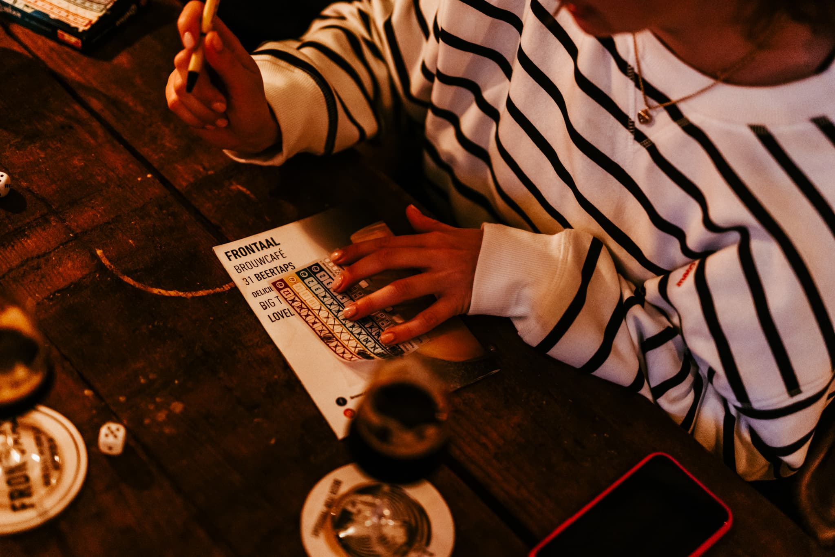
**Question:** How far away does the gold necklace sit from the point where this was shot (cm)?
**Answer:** 55.7 centimetres.

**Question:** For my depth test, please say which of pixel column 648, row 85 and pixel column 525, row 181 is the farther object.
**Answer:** Pixel column 525, row 181.

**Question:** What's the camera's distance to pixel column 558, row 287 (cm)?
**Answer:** 60.6 centimetres.

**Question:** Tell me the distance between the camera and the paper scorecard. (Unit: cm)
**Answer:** 58.5 centimetres.

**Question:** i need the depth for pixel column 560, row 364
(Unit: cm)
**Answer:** 59.6 centimetres.

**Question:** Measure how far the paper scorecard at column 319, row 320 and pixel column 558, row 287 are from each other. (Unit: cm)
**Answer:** 18.2 centimetres.

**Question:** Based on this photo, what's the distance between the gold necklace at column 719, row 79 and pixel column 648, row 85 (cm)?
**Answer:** 5.2 centimetres.

